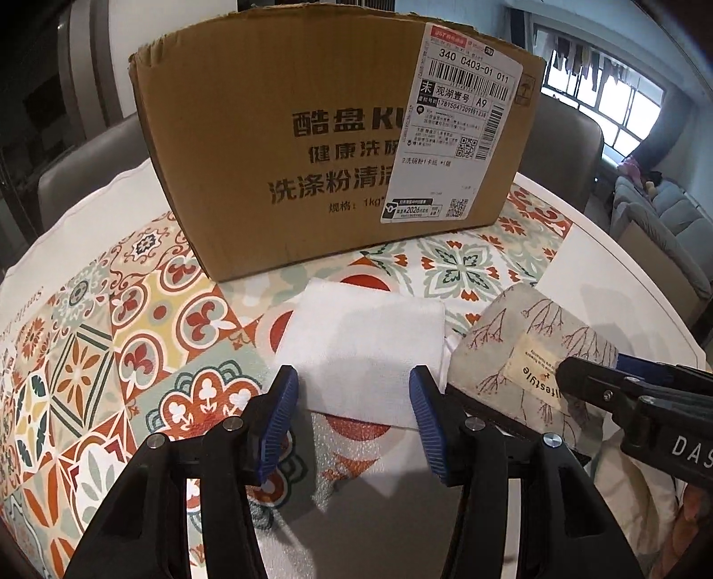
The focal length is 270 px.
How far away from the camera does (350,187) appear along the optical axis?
0.451 ft

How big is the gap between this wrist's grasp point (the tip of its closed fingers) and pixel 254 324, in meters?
0.061

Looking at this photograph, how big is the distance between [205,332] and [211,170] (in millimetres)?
89

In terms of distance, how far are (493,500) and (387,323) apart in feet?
0.344

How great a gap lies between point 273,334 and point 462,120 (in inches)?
6.25

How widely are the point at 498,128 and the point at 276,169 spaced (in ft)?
0.441

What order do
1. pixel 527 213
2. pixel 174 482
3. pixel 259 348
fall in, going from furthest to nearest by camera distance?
pixel 527 213, pixel 259 348, pixel 174 482

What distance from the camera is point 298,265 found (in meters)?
0.172

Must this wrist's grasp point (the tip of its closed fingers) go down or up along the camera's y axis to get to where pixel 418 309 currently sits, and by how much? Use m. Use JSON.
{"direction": "up", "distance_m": 0.031}

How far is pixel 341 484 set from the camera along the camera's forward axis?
0.097 meters

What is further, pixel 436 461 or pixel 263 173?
pixel 263 173

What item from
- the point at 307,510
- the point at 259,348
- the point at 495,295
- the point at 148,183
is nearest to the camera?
the point at 307,510

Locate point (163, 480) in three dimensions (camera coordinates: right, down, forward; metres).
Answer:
(-0.051, 0.047, 0.048)

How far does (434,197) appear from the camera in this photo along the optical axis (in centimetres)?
16.1

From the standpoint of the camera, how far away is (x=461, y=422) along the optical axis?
3.03 inches

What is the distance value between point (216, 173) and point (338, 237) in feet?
0.271

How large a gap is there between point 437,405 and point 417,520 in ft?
0.183

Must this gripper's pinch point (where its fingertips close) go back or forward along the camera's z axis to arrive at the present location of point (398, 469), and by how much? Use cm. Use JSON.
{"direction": "back", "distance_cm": 3.0}

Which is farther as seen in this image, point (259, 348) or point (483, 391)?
point (259, 348)

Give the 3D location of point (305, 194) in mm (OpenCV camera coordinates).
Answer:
(-25, -56, 132)

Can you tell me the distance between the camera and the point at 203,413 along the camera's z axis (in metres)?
0.112

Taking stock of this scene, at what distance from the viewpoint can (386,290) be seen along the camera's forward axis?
158mm

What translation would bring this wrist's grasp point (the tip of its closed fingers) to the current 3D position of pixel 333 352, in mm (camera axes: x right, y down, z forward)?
(-9, -11, 2)

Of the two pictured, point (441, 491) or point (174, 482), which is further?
point (441, 491)

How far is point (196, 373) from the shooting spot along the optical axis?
12.5cm

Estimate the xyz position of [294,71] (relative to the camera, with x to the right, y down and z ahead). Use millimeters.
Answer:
(-24, -94, 79)

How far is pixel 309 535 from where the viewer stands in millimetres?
82
